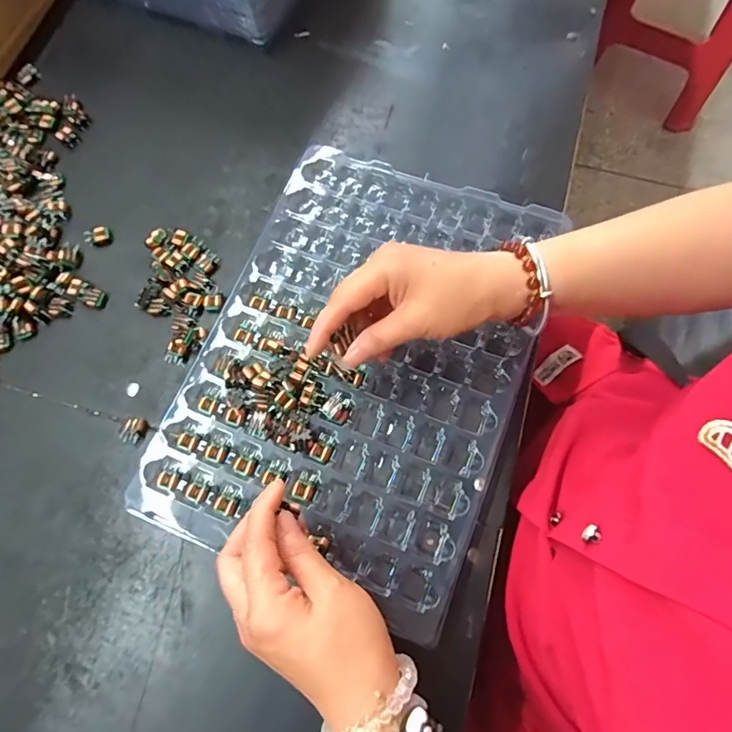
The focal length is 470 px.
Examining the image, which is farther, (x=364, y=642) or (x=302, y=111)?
(x=302, y=111)

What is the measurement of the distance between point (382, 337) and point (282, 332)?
113mm

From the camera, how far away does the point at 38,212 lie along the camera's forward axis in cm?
41.9

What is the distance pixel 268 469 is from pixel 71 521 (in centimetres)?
15.3

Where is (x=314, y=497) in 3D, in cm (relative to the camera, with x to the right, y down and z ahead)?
(-3.8, 9.5, 33.8)

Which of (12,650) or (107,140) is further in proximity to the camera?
(107,140)

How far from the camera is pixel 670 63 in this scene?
1.149 m

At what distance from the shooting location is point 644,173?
121.1cm

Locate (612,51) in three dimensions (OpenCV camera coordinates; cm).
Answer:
(62.0, -78.9, 117.6)

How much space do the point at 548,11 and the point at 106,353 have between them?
54.6 centimetres

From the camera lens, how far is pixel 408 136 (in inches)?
17.29

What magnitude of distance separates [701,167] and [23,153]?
4.815ft

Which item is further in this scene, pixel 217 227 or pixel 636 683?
pixel 217 227

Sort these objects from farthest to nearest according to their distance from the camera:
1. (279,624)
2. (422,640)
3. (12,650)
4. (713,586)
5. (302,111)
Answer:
(302,111) → (12,650) → (422,640) → (279,624) → (713,586)

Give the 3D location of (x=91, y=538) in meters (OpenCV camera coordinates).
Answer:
(-0.203, 0.127, 0.346)

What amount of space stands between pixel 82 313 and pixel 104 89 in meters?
0.245

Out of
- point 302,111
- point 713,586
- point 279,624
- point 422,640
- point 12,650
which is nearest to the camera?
point 713,586

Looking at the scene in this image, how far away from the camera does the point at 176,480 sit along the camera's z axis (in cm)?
34.0

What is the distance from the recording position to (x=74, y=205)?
1.424ft

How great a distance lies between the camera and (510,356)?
35.1cm

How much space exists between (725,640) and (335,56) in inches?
21.34

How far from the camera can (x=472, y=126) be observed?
1.443ft

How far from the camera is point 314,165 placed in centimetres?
41.4
